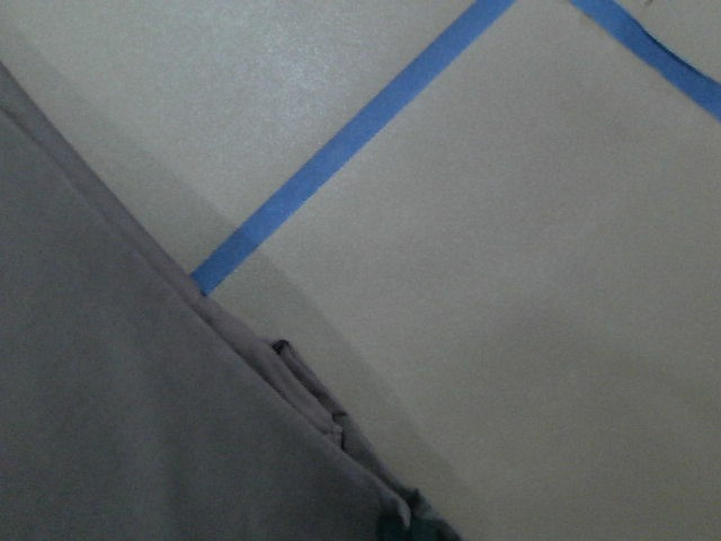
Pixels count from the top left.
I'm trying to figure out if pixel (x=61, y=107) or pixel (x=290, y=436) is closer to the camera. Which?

Looking at pixel (x=61, y=107) and pixel (x=290, y=436), what sits nearer the lens is pixel (x=290, y=436).

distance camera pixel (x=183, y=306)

From the lens, pixel (x=183, y=306) is about 17.8 cm away.

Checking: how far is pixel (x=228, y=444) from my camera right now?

Along the camera's viewing axis, pixel (x=228, y=444) is 17.0 cm out.

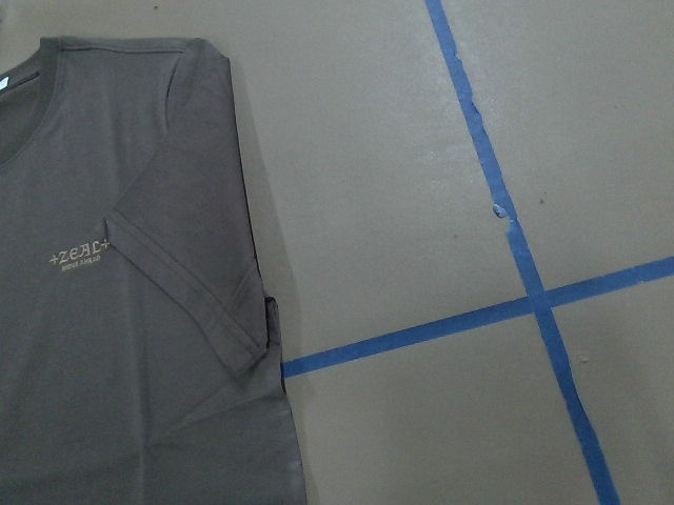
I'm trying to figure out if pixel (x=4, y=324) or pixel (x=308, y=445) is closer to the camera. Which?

Looking at pixel (x=4, y=324) and pixel (x=308, y=445), what sits nearer the lens is pixel (x=308, y=445).

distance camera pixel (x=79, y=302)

From the lens, pixel (x=79, y=302) is about 36.2 cm away.

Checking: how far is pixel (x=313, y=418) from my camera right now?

Along the camera's viewing axis, pixel (x=313, y=418) is 30.3 cm out.

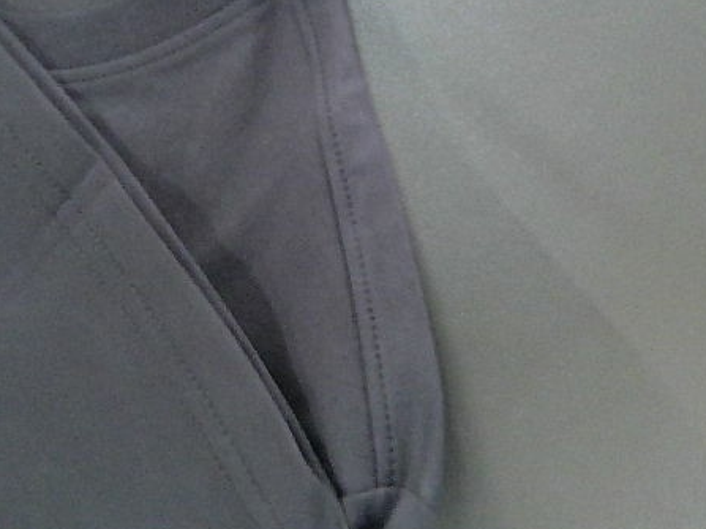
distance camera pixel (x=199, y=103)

From the lens, pixel (x=199, y=103) is about 19.9 cm away.

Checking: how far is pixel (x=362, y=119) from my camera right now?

Along the camera's viewing axis, pixel (x=362, y=119) is 19.1 cm out.

